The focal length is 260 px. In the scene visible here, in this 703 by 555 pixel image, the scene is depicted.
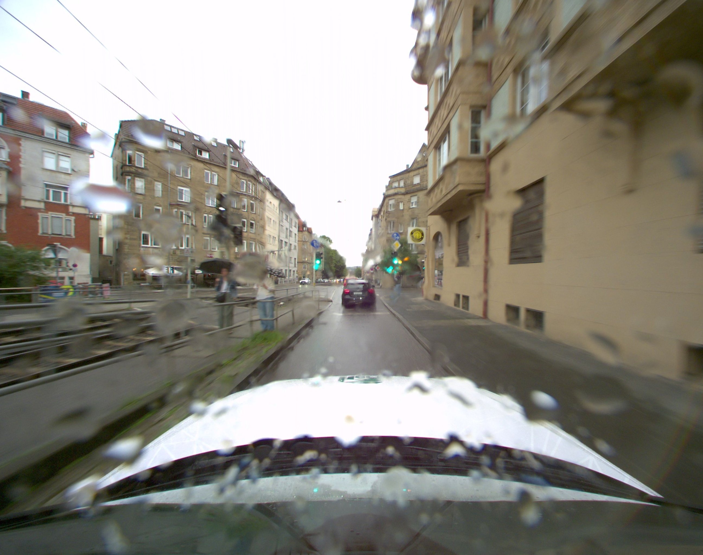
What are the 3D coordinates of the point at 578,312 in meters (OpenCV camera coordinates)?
(4.31, 0.71, 5.11)

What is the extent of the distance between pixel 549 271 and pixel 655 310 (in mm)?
2227

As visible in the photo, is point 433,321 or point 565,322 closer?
point 565,322

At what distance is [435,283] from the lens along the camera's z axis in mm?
15243

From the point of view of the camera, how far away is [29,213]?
27747mm

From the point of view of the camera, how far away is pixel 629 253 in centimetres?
412

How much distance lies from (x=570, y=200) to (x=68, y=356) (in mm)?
10867

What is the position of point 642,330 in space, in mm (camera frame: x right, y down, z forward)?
(4267, 805, 3930)

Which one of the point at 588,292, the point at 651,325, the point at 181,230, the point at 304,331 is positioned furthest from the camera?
the point at 181,230

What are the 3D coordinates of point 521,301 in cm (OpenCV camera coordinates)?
(432, 65, 688)

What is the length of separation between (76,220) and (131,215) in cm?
510

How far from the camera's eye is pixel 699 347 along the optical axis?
3.38 metres

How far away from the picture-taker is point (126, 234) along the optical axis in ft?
109

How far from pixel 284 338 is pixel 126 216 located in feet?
131

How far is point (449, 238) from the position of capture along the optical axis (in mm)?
12336

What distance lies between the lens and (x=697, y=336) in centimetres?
329

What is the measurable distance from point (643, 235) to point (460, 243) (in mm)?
7441

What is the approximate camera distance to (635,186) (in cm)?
405

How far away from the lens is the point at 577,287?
5.13 meters

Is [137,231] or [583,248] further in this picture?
[137,231]

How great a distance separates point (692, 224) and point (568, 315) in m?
2.45

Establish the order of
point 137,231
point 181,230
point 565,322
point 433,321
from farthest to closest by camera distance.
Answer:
1. point 181,230
2. point 137,231
3. point 433,321
4. point 565,322

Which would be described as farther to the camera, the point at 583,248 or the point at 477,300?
the point at 477,300
